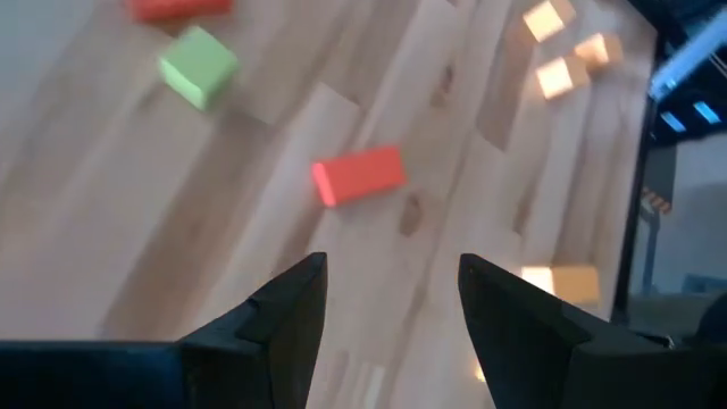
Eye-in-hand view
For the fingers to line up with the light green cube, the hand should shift 0.11 m to the left.
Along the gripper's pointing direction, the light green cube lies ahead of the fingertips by 0.12 m.
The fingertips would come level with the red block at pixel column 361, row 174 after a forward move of 0.15 m.
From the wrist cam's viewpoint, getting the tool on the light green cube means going up.
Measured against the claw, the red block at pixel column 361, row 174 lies left.
